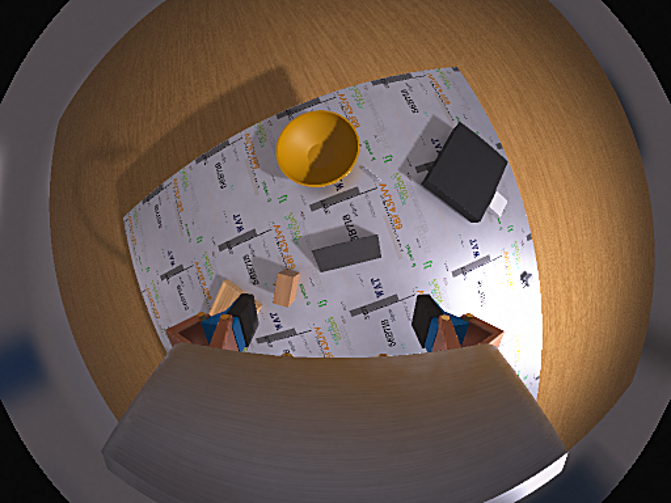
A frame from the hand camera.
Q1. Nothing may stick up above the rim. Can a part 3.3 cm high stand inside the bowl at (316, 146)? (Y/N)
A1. Y.

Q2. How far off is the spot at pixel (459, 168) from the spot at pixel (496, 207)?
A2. 13.2 cm.

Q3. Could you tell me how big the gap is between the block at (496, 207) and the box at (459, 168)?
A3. 1.1 cm.

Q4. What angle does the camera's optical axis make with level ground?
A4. 84 deg.

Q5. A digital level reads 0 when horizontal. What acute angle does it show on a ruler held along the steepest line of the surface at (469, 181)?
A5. 0 deg.

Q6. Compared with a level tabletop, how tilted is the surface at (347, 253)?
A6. 37 deg.

